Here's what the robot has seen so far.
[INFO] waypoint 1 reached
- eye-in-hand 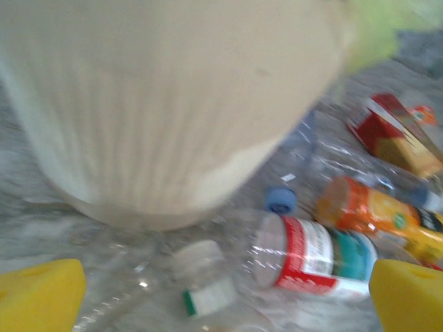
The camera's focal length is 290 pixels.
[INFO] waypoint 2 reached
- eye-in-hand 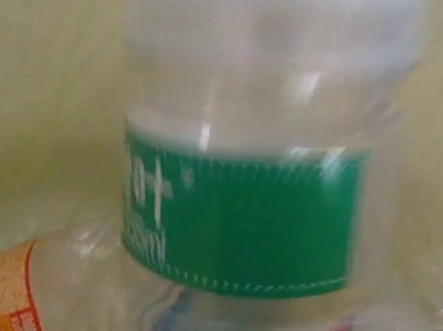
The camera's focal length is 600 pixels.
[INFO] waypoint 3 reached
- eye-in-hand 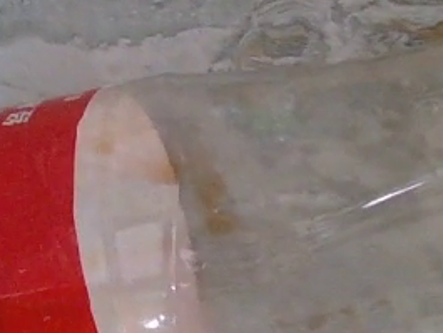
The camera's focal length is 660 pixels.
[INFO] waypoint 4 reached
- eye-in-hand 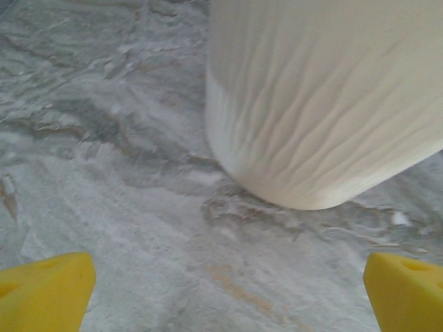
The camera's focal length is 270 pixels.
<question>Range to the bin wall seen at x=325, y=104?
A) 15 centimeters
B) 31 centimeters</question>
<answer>A</answer>
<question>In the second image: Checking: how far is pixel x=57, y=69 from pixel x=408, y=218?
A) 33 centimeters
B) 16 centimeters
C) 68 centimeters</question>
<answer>B</answer>
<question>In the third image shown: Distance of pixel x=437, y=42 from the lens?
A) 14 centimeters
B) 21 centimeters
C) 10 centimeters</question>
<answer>A</answer>
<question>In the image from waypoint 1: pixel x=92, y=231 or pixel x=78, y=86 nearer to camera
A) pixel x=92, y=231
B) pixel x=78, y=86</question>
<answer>B</answer>
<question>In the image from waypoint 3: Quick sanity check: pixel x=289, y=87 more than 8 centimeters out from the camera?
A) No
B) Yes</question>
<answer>B</answer>
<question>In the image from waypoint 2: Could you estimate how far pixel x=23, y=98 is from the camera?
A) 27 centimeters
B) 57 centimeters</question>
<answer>A</answer>
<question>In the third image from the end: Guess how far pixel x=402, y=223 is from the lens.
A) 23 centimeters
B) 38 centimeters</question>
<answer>A</answer>
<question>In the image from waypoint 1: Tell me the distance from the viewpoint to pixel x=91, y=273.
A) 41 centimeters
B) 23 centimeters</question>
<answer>B</answer>
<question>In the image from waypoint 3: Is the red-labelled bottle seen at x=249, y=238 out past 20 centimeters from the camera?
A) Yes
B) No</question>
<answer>B</answer>
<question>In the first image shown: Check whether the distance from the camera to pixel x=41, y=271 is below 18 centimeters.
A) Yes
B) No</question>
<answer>A</answer>
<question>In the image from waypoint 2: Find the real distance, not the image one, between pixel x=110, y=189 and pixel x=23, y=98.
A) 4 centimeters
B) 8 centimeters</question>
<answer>B</answer>
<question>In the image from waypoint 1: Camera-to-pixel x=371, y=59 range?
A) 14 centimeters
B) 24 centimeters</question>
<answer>A</answer>
